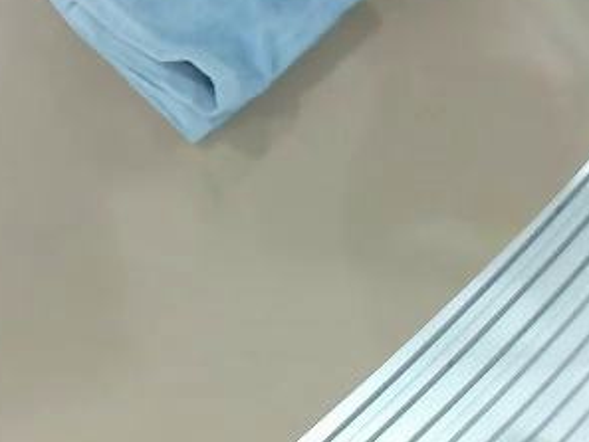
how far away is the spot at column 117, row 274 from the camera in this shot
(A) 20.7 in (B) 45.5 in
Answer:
(A) 20.7 in
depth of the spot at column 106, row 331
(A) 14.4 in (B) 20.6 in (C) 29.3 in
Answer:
(B) 20.6 in
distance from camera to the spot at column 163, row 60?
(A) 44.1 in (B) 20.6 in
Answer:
(B) 20.6 in
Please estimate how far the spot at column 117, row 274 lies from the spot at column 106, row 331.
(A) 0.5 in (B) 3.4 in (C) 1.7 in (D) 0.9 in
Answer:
(C) 1.7 in
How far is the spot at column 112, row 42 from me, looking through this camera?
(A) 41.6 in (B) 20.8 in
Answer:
(B) 20.8 in
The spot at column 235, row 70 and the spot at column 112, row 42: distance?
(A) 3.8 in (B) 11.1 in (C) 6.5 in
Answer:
(A) 3.8 in
